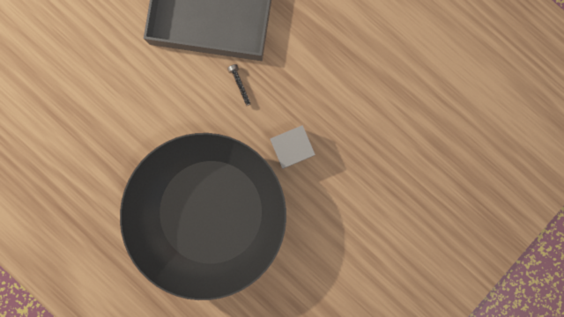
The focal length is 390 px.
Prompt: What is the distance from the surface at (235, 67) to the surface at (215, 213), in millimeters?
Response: 97

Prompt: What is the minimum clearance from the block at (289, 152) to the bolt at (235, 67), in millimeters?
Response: 28

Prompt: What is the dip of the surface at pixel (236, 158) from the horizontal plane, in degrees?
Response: 47

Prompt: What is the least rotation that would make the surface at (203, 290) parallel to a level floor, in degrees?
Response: 66

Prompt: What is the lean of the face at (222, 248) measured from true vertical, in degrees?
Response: 90

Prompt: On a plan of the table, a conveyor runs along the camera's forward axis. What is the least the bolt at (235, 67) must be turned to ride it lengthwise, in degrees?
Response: 21

